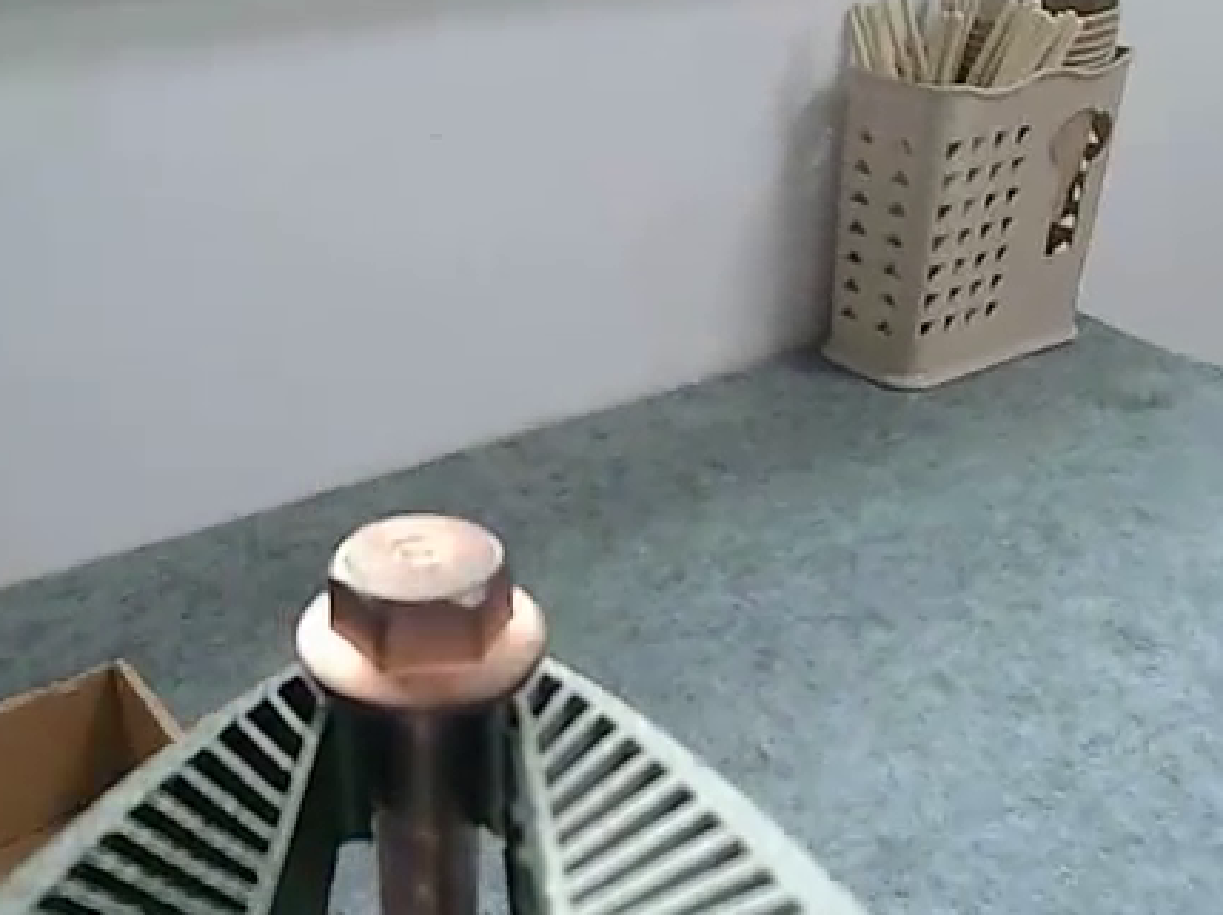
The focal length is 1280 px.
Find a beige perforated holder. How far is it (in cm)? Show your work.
Location: (967, 186)
Endpoints: (963, 374), (986, 93)
Size in pixels = √((986 - 963)² + (374 - 93)²) = 282 px
Real size ≈ 14.9 cm
Depth = focal length × real size / size in pixels = 1280 × 14.9 / 282 = 67.6 cm
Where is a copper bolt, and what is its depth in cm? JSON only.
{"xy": [423, 634], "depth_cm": 11.3}
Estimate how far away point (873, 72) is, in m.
0.639
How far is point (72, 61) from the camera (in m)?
0.461
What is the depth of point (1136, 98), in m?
0.773
